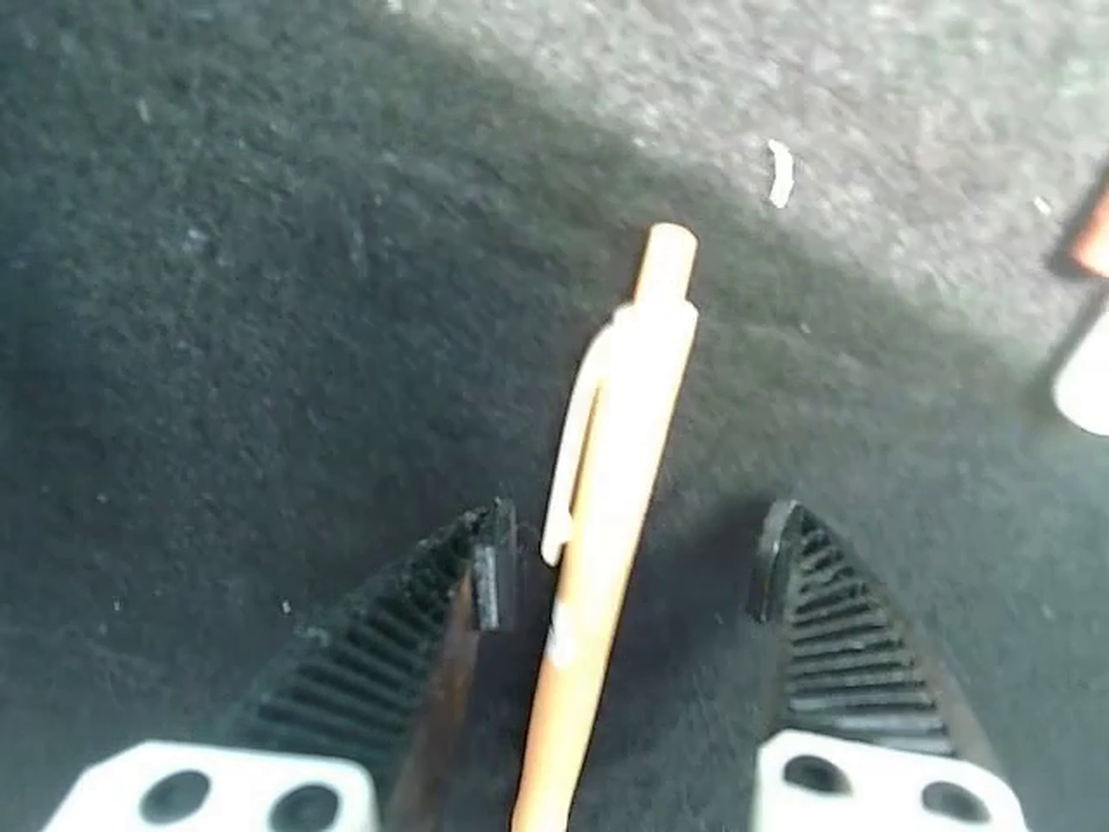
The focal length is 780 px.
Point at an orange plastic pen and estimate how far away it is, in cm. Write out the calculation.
Pixel: (607, 503)
Edge pixels: (546, 515), (638, 539)
Apparent size = √((638 - 546)² + (539 - 515)²) = 95 px
Actual size ≈ 1.6 cm
Distance from the camera = focal length · actual size / apparent size = 780 · 1.6 / 95 = 13.1 cm
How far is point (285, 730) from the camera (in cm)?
8.4
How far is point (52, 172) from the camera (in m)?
0.109
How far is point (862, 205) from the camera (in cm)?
10.9
